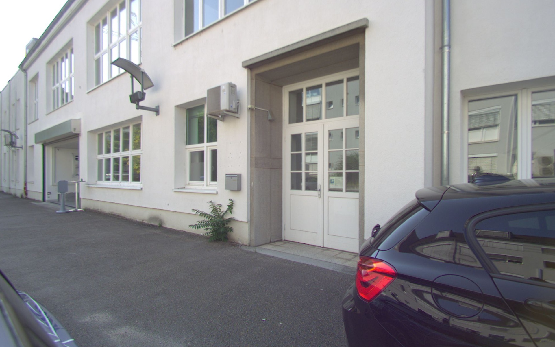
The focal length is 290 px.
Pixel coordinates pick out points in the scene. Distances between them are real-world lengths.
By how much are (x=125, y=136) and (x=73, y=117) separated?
9.65 ft

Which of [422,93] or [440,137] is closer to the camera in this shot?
[422,93]

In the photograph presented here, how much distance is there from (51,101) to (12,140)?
8.31 meters

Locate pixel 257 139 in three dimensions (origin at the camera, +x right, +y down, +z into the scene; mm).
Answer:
(-310, -622, 5644)

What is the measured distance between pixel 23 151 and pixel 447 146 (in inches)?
958

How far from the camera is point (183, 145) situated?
7535 mm

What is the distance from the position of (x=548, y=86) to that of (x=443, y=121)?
1208 millimetres

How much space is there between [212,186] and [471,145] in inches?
202

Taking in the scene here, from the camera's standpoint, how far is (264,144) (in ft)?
18.9

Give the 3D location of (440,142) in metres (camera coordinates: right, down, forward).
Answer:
(2.31, -0.40, 3.98)

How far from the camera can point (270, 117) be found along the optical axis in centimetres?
579

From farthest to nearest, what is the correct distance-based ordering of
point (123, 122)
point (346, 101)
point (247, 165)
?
point (123, 122) > point (247, 165) > point (346, 101)

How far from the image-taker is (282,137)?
6107 millimetres

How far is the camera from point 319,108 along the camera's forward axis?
7.76 metres

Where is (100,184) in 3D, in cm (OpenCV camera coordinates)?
(-684, 46, 1143)

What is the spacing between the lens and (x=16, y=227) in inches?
316

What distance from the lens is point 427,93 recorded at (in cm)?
357

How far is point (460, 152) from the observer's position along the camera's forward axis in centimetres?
384

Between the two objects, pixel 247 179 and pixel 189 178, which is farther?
pixel 189 178

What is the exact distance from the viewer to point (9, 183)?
22522mm

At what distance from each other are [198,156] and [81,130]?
293 inches

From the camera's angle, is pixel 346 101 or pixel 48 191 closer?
pixel 346 101

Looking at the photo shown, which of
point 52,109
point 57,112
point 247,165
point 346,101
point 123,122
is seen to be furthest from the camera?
point 52,109
